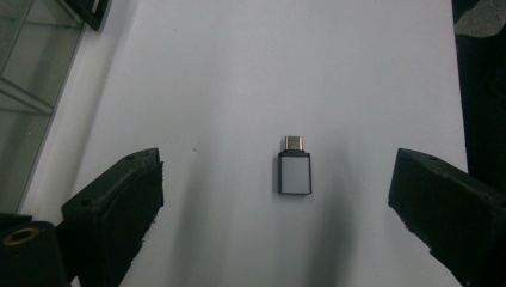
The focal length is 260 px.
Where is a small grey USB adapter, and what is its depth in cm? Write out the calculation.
Location: (294, 158)
Edges: (294, 136), (294, 194)
Size in pixels = 194 − 136 = 58 px
Real size ≈ 2.8 cm
Depth = focal length × real size ÷ size in pixels = 260 × 2.8 ÷ 58 = 12.6 cm
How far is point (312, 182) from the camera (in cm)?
12.2
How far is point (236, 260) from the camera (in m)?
0.11
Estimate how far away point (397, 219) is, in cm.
12.0
